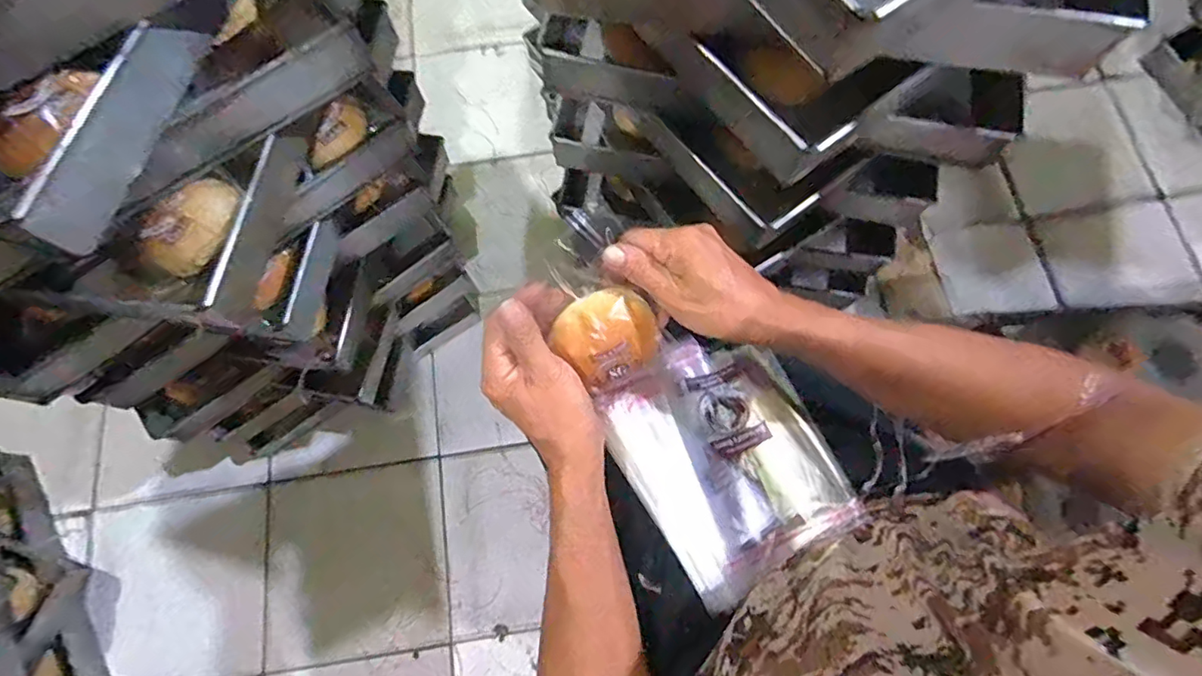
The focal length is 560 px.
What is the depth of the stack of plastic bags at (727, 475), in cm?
49.7
